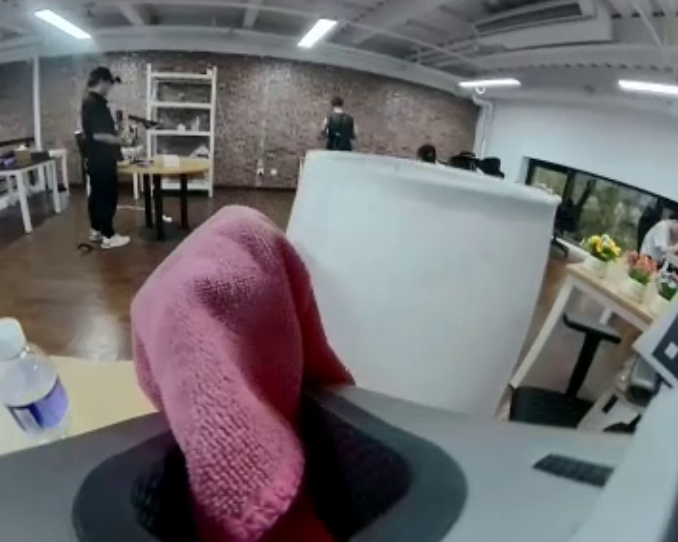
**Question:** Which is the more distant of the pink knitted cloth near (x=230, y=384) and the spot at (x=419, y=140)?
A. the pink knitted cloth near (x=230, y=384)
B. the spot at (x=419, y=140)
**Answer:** B

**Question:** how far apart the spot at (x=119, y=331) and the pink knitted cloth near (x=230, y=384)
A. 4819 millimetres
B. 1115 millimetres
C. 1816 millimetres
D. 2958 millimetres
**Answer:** C

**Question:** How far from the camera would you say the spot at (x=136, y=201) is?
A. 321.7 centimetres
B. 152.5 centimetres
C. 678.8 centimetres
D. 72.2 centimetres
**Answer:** A

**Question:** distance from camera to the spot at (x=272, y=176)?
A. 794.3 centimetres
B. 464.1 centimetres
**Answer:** B

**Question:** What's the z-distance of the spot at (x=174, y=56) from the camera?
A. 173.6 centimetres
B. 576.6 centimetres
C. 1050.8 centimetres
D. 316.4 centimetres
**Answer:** D

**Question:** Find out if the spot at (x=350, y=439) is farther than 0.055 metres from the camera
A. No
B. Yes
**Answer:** B

